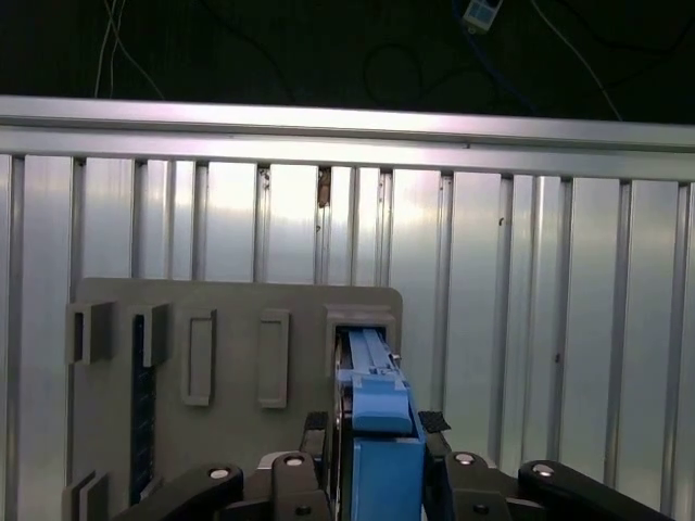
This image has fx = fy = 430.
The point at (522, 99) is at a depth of 42 in.
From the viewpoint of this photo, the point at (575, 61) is 42 in away.
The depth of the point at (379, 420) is 5 in.
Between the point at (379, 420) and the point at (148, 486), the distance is 8 in.
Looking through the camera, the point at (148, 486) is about 10 in away.
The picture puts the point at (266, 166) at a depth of 11 in.
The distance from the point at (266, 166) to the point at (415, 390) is 7 in.
